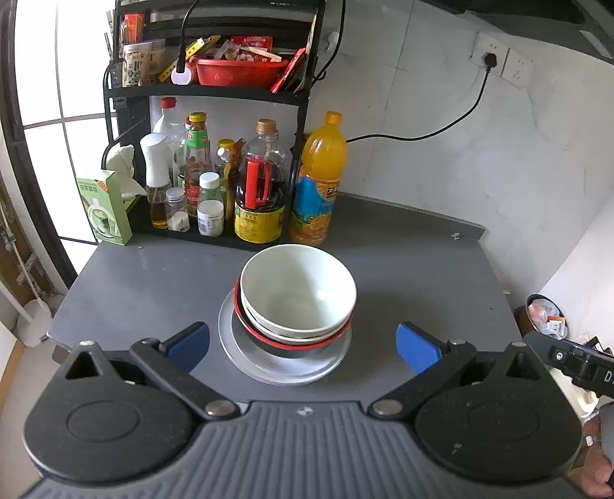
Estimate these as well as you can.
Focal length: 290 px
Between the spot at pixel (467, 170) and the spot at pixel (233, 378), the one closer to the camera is the spot at pixel (233, 378).
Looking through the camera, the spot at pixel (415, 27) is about 424 mm away.
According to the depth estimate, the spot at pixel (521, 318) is 802 mm from the camera.
